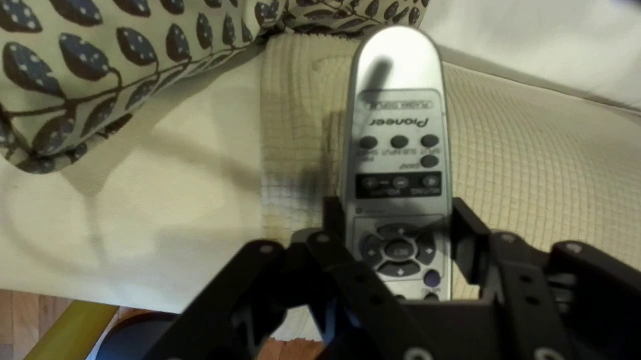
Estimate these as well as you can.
### Estimate how far from the lens the point at (111,167) is. (Unit: cm) Reply in plain English.
Around 20.1 cm.

### From this vantage point, how far off is the point at (22,340) in cm? Reply in plain English.
Close to 97.2 cm.

### Of the silver remote at (399,160) and the point at (460,114), which has the smaller depth? Reply in plain English.
The silver remote at (399,160) is in front.

### Tell me how far into the scene the point at (120,149) sits, measured from the camera. (Unit: cm) Reply in plain English.
Looks like 20.2 cm.

### Compute the norm of the vector from the silver remote at (399,160) to the point at (227,182). (Unit: cm) Reply in plain English.
The distance is about 10.6 cm.

### Need depth of the point at (486,173) from the camera. (Unit: cm) Reply in plain English.
It's about 24.5 cm away.

### how far away is the point at (517,259) from the camera in this shot
(Unit: cm) Reply in plain English.
Estimated at 10.9 cm.

